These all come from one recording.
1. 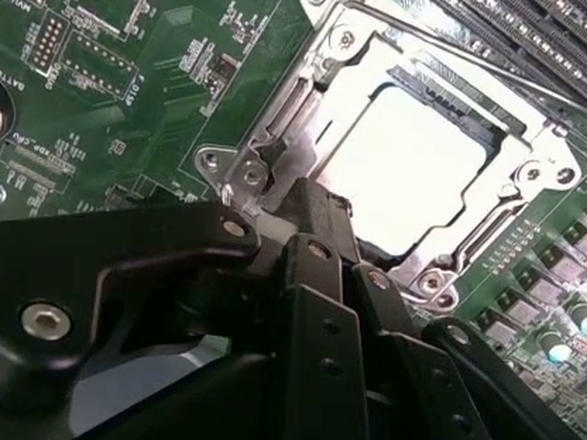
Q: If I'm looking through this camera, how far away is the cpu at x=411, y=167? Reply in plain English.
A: It's 167 mm away.
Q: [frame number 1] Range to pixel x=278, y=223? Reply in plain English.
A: Maybe 136 mm.
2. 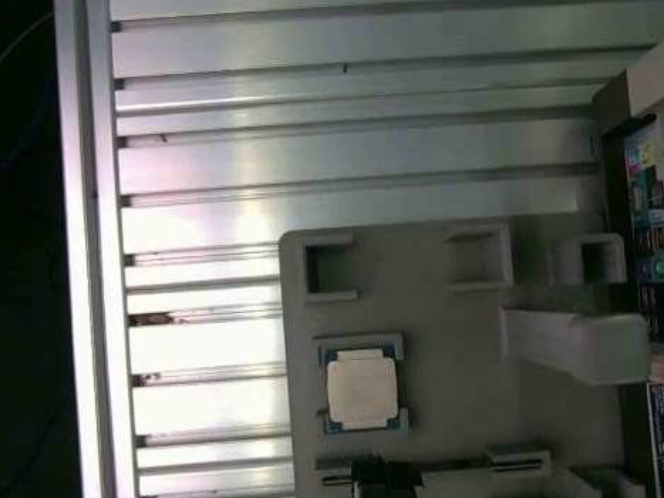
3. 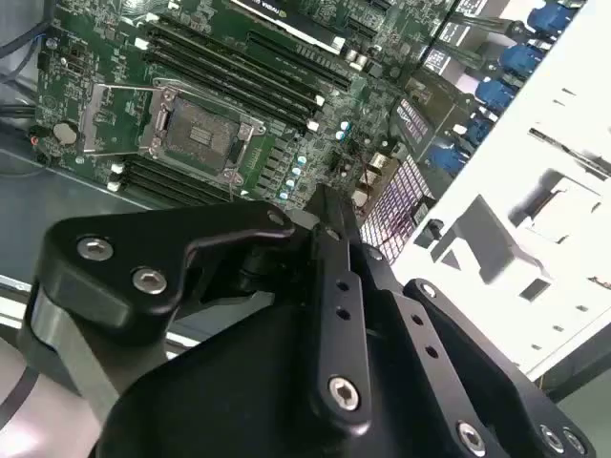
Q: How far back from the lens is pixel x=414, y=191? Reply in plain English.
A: Somewhere near 261 mm.
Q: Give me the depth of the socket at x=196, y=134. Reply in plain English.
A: Depth: 342 mm.
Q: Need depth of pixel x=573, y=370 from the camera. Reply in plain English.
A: It's 1733 mm away.
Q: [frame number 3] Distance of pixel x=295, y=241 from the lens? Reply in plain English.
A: Maybe 114 mm.
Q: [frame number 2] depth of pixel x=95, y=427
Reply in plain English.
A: Roughly 368 mm.
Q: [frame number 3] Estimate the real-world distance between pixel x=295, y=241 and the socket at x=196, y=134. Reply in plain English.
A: Around 263 mm, point to point.
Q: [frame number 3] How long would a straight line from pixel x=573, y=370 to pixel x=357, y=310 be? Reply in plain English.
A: Approximately 2160 mm.
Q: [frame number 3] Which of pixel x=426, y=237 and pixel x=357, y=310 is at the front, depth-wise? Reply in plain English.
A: Pixel x=357, y=310.
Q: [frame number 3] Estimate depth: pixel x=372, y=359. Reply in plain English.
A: Looks like 83 mm.
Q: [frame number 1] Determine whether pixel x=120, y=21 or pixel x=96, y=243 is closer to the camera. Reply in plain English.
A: Pixel x=96, y=243 is nearer the lens.
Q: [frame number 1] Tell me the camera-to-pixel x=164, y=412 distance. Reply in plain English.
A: Pixel x=164, y=412 sits about 70 mm away.
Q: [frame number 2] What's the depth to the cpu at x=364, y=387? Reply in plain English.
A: Roughly 349 mm.
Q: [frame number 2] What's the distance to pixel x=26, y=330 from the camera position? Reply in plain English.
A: Looks like 1187 mm.
